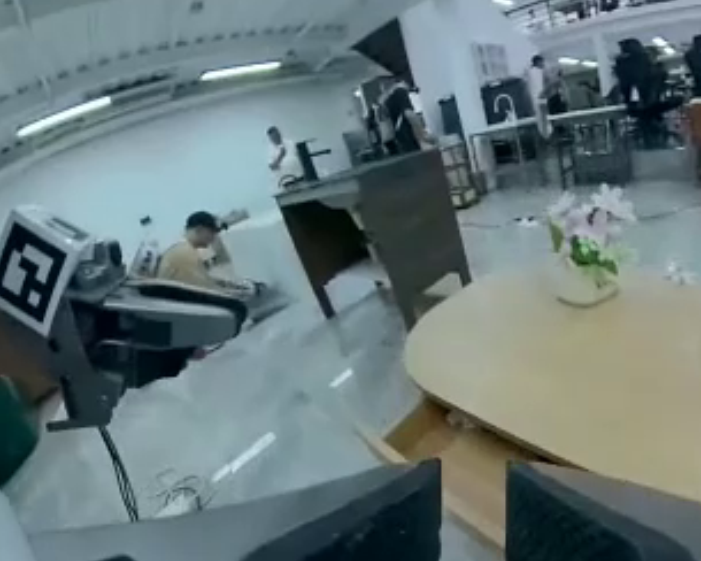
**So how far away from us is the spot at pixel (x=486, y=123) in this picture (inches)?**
154.0 inches

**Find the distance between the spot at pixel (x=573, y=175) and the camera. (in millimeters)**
3172 millimeters

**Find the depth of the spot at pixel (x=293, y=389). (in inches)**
60.9 inches

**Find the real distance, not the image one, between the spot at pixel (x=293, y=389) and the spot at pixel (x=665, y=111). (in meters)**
4.334 meters

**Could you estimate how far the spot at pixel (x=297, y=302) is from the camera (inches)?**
103.5 inches

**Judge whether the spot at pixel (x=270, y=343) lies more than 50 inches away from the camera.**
Yep

